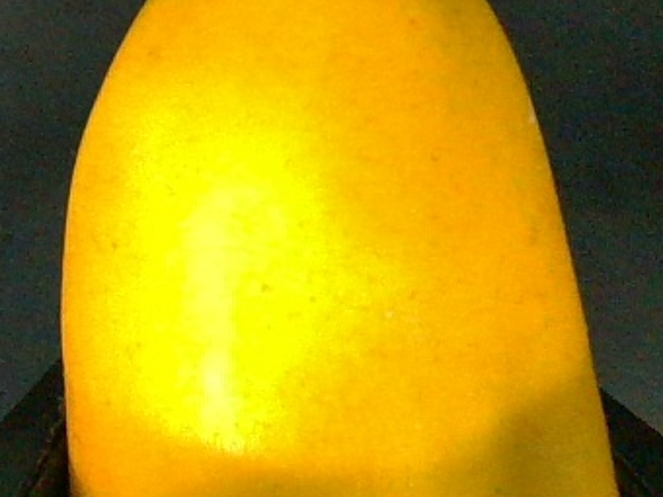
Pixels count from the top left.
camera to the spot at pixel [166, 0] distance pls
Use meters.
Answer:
0.075m
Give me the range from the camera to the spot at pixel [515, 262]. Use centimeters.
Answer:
7.2cm
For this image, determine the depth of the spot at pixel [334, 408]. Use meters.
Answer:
0.066m
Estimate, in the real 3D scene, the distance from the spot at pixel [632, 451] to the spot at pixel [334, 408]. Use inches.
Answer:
1.3in
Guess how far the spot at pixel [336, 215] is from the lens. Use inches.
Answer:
2.6in
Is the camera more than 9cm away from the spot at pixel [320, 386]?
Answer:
Nope
